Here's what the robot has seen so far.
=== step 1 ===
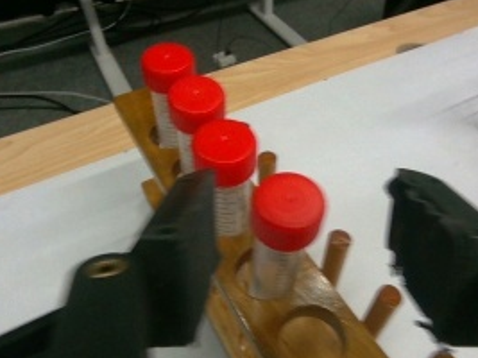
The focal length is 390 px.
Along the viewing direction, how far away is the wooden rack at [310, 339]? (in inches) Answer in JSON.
{"result_in": 5.1}
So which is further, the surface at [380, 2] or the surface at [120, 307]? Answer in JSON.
{"result": "surface at [380, 2]"}
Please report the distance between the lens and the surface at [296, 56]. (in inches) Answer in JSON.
{"result_in": 17.7}
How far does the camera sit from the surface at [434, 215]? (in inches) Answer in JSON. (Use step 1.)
{"result_in": 3.0}
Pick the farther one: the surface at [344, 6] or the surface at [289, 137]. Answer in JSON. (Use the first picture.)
{"result": "surface at [344, 6]"}
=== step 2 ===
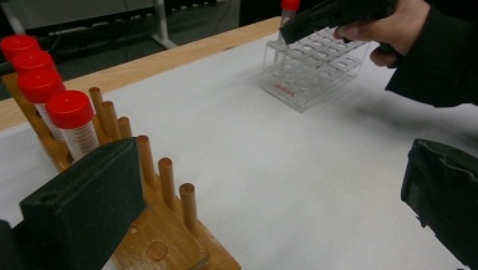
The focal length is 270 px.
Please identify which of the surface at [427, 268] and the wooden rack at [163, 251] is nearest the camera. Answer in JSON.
{"result": "wooden rack at [163, 251]"}
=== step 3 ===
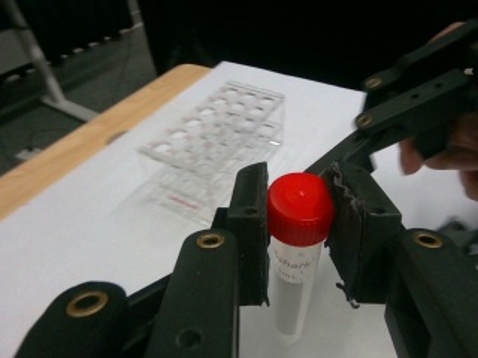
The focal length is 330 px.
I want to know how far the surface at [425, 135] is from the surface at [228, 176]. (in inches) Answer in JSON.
{"result_in": 9.3}
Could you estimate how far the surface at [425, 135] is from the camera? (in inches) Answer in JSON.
{"result_in": 6.5}
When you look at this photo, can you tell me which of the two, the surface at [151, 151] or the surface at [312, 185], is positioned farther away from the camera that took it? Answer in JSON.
{"result": "surface at [151, 151]"}
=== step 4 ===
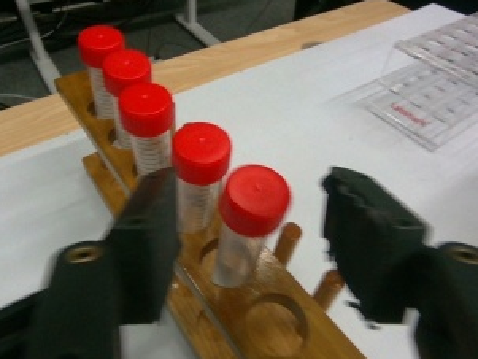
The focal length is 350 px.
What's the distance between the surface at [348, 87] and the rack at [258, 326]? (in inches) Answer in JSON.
{"result_in": 13.0}
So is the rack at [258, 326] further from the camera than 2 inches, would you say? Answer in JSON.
{"result": true}
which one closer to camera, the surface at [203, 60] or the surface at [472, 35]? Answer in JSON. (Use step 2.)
{"result": "surface at [472, 35]"}
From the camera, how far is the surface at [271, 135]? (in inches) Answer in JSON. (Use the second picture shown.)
{"result_in": 13.1}
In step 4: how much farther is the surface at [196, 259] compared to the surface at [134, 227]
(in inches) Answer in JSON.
{"result_in": 2.6}
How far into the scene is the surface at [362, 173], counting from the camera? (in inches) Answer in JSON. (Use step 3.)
{"result_in": 3.7}
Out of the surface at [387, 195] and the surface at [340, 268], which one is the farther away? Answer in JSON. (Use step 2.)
{"result": "surface at [387, 195]"}
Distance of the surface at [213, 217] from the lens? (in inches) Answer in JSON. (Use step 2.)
{"result_in": 9.7}
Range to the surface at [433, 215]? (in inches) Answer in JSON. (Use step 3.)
{"result_in": 12.5}
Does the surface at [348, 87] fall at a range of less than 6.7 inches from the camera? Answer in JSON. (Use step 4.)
{"result": false}
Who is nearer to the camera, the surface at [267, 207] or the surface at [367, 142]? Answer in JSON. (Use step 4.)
{"result": "surface at [267, 207]"}
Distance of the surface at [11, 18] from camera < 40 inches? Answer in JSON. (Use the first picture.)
{"result": false}
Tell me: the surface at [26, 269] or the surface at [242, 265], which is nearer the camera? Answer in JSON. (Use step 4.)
{"result": "surface at [242, 265]"}
